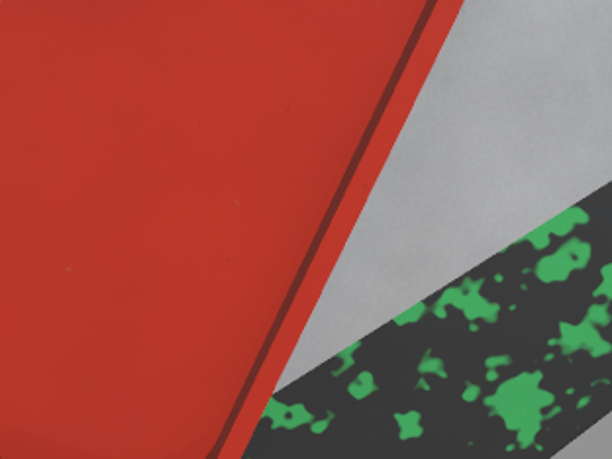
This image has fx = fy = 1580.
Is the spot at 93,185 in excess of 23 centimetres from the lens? yes
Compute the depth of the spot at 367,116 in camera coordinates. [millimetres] 357
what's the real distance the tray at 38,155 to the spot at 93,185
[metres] 0.014
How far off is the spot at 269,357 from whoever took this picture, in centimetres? 37.2
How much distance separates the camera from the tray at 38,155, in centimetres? 35.4
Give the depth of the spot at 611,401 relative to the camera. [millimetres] 398
